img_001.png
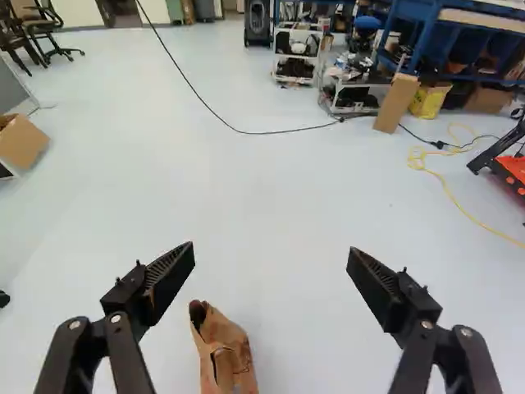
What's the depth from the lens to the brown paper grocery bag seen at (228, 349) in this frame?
1.9 feet
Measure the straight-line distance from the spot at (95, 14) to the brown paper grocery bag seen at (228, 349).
25.6 feet
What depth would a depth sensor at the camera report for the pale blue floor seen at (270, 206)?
4.1 feet
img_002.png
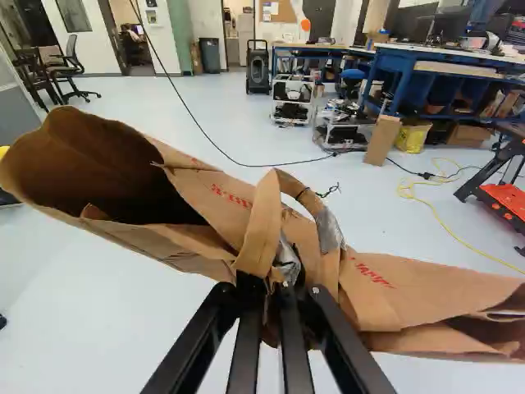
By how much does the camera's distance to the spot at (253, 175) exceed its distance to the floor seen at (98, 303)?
3.0 feet
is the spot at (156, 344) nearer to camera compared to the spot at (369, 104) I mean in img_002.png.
yes
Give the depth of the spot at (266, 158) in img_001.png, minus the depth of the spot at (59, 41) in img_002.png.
-8.9 feet
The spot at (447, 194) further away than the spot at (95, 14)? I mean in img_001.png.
no
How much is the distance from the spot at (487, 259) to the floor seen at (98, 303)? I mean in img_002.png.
7.3 feet
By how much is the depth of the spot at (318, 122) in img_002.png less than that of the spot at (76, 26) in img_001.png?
6.3 feet
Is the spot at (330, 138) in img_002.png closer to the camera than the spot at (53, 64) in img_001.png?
yes
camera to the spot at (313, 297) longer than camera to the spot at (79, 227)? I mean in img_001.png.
no
